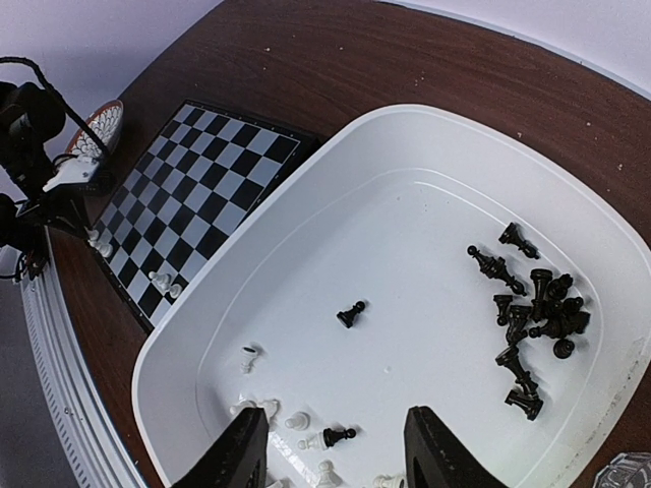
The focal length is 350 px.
Measured sideways from the fingers, the position of the chequered black-and-white board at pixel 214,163 is 14.4 cm to the left.
In the pointing direction, the distance still to close between the jaws and the white pawn at pixel 299,421 is 11.0 cm.
The lateral correction needed for the white pawn at pixel 299,421 is to the left.
The forward offset of the white tray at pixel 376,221 from the gripper's fingertips along the approach axis is 22.9 cm.
